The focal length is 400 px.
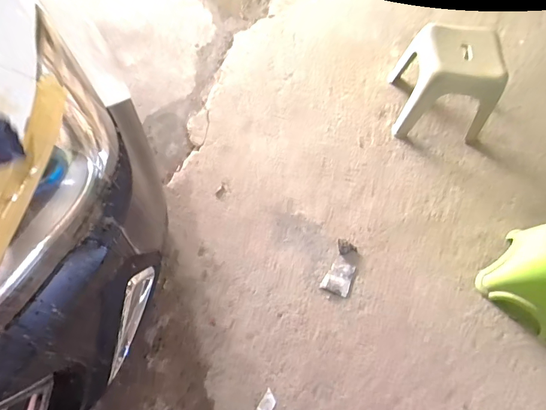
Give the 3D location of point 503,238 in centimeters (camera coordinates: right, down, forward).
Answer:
(78.1, 11.3, 140.0)

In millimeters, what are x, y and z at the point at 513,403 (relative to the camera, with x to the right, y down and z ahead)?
(690, 570, 1183)

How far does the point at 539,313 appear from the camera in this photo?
1.194m

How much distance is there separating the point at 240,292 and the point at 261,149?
1.808ft

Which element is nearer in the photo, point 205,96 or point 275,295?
point 275,295

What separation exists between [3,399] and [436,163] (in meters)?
1.472

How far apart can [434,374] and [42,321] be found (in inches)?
42.32

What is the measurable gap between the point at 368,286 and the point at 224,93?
0.944 meters

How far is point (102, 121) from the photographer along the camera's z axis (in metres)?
0.643

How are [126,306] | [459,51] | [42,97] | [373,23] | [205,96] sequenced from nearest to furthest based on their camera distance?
1. [42,97]
2. [126,306]
3. [459,51]
4. [205,96]
5. [373,23]

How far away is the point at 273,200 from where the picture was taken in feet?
4.695

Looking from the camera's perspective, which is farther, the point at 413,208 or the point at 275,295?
the point at 413,208

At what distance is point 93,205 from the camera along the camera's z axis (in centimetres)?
62.5

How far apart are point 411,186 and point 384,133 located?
0.795 feet

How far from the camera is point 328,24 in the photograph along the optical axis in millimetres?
1854

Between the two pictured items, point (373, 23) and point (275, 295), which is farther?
point (373, 23)

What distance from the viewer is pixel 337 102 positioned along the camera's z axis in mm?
1654

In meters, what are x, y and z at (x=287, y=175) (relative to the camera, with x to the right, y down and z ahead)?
(0.051, -0.107, 1.490)

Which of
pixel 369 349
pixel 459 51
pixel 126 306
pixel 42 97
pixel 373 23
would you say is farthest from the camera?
pixel 373 23

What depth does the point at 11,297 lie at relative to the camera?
53.6 cm

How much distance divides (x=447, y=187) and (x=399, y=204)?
0.672 feet

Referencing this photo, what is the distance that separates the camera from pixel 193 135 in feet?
5.119

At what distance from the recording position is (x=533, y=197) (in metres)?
1.508
